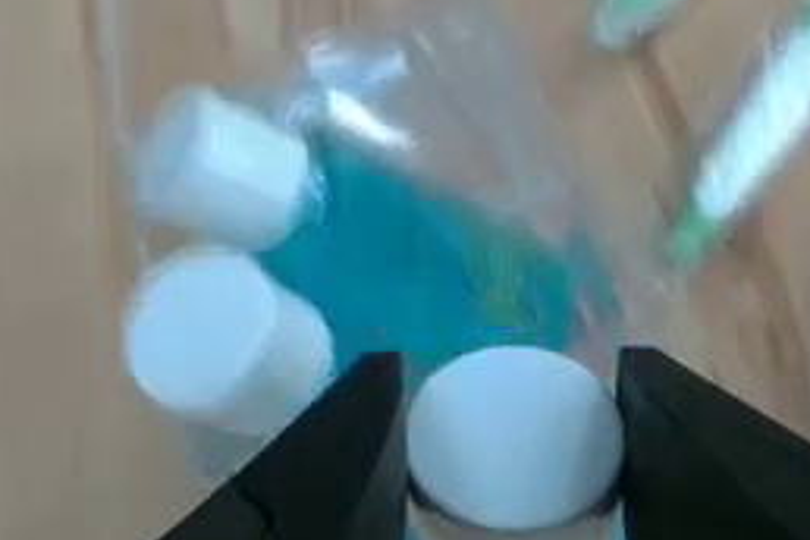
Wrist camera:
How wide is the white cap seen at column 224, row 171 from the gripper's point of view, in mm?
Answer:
28
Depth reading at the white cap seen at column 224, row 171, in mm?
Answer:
154
